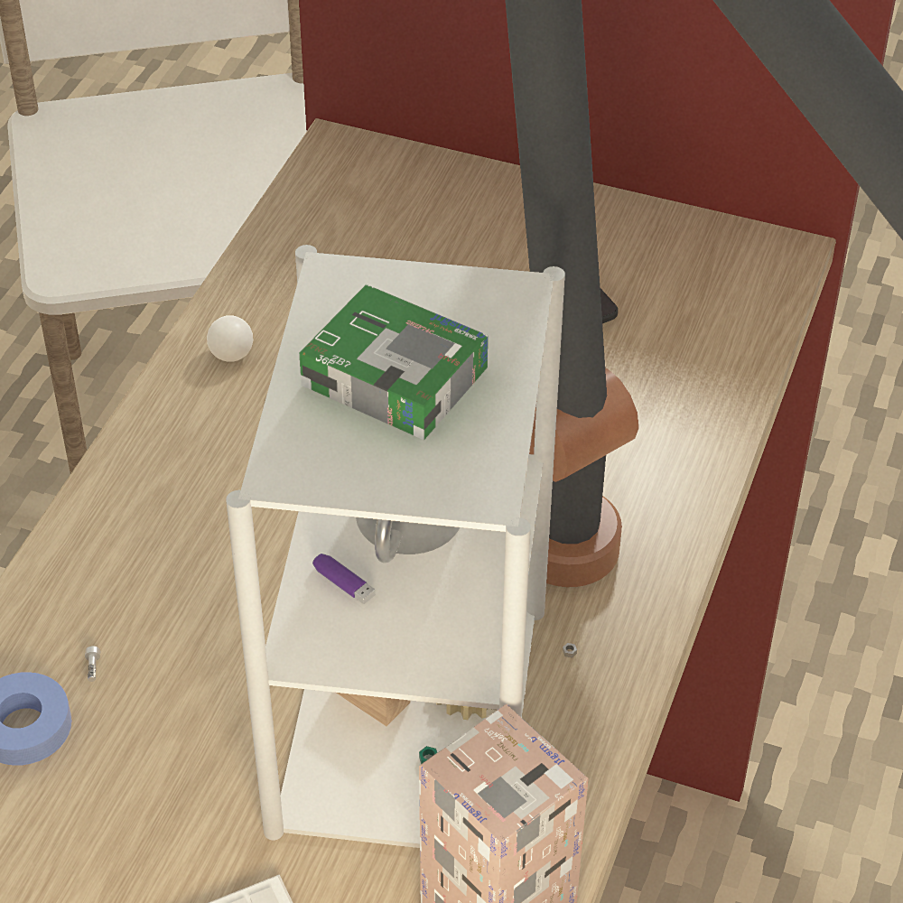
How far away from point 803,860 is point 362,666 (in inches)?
51.93

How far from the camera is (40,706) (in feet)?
4.817

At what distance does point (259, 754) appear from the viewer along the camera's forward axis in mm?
1328

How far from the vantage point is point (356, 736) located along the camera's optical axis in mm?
1456

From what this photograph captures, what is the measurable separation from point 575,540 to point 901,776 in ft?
3.802

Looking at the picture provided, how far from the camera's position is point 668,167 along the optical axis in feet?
6.123

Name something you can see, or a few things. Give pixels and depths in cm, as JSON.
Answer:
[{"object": "box", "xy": [394, 361], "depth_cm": 119.5}, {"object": "bolt", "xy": [92, 659], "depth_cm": 150.0}]

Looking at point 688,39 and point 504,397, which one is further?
point 688,39

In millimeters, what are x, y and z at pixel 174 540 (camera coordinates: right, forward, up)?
(-221, 1594, -71)

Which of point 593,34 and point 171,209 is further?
point 171,209

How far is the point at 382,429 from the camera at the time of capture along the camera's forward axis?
47.08 inches

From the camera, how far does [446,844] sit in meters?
1.246

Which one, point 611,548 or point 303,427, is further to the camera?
point 611,548

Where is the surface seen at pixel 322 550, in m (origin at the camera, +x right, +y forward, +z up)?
(-0.087, 1.355, -0.067)

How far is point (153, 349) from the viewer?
3.083 metres

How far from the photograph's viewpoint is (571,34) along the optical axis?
1.271 metres

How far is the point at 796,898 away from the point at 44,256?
122.6 centimetres

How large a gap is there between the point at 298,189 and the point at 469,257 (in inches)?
7.46
